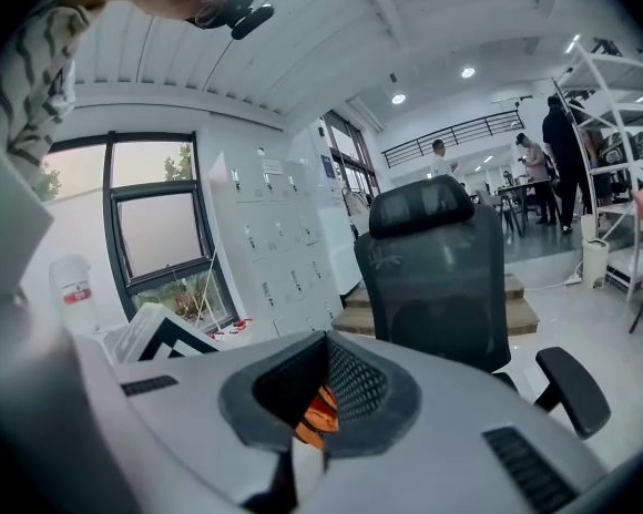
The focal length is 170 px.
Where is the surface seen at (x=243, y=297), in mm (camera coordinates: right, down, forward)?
(-682, 355, 1380)

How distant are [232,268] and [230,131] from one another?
5.157 ft

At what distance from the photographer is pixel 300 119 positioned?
1.925 meters

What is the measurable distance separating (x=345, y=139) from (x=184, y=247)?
4806 mm

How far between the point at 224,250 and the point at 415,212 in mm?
1488

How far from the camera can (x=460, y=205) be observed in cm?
40.1

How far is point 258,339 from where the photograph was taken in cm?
130.2

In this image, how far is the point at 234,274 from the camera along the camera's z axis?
54.24 inches

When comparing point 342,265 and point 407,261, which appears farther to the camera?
point 342,265

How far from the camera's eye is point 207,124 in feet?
4.306

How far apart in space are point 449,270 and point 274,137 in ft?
8.343

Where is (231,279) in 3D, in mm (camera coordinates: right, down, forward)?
(-864, 221, 1500)

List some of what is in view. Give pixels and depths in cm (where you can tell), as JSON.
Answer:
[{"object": "orange bag", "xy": [318, 414]}, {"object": "chair", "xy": [437, 281], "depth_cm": 46.6}]

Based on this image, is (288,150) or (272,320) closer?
(272,320)

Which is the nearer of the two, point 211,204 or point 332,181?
point 211,204

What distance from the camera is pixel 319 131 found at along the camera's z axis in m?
2.847

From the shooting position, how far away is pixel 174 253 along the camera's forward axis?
1.378 meters

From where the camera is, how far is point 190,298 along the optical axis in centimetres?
144.4
